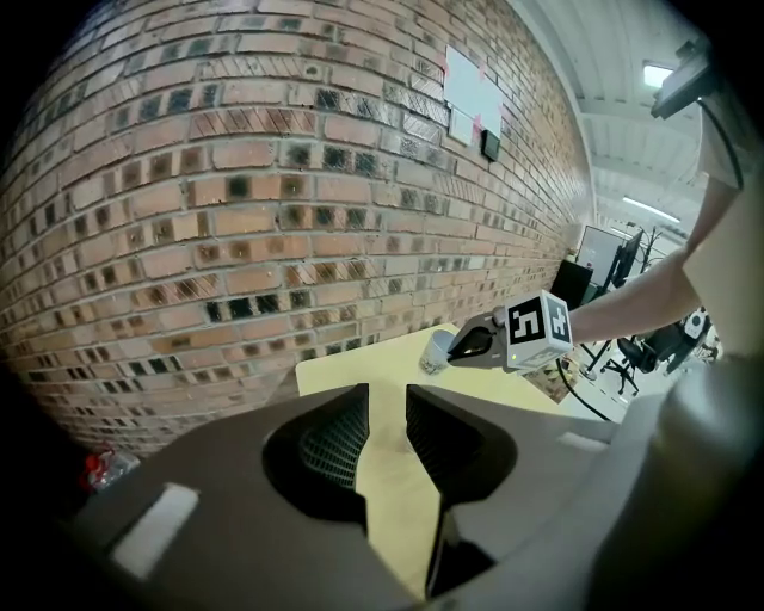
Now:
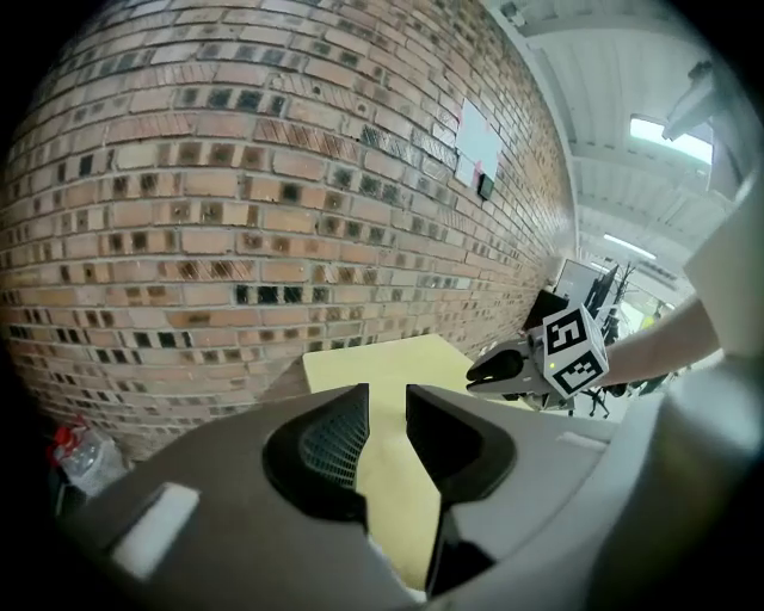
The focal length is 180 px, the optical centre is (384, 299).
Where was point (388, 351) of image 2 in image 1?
[391, 349]
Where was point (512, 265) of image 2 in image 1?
[531, 236]
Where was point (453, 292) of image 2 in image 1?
[465, 274]
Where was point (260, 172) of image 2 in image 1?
[202, 173]
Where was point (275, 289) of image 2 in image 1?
[246, 301]
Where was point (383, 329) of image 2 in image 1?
[385, 327]
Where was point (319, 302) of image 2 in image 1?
[300, 307]
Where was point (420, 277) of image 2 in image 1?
[422, 261]
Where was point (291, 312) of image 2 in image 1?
[271, 322]
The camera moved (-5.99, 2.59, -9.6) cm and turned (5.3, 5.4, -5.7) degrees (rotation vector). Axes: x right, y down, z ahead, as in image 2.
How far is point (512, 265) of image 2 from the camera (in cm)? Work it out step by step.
Match in image 1: (531, 236)
Lens distortion: too large to triangulate
Depth ≈ 107.5 cm
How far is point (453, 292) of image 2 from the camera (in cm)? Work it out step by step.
Match in image 1: (465, 274)
Lens distortion: small
Corrected for the turn = (465, 274) rotated by (-5.3, -5.4, 5.7) degrees = (446, 298)
Parallax in x = 446 - 453 = -7 px, too small to triangulate
Depth ≈ 79.8 cm
